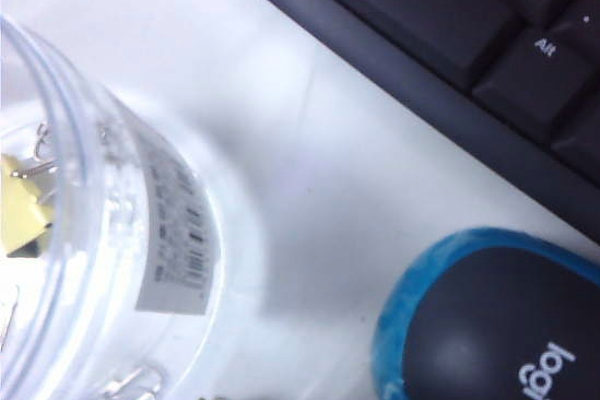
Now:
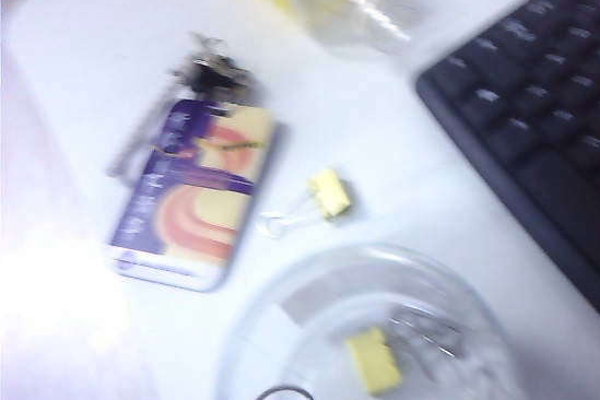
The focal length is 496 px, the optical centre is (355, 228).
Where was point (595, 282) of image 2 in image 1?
out of view
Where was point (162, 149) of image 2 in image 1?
out of view
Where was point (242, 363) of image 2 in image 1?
out of view
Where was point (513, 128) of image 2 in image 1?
out of view
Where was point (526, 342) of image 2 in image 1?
[248, 119]
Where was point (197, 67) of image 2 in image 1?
out of view
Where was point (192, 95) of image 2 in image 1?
out of view
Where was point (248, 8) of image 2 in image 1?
out of view
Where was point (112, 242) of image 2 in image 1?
out of view
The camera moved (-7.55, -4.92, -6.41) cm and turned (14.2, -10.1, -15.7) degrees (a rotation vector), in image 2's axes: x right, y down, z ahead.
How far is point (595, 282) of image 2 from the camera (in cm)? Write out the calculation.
Same point in image 1: out of view, so can't triangulate
Depth by eye ~ 21.3 cm
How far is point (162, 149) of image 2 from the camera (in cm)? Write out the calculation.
Same point in image 1: out of view, so can't triangulate
Depth by eye ~ 28.8 cm
